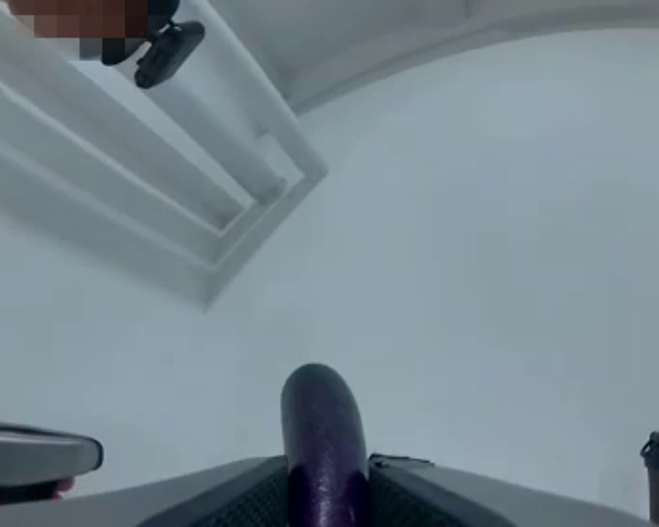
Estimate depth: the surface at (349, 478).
roughly 9.0 centimetres
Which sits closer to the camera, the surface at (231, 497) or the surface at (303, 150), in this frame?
the surface at (231, 497)
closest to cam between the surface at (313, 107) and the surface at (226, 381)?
the surface at (226, 381)
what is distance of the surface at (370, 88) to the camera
roughly 115.0 centimetres
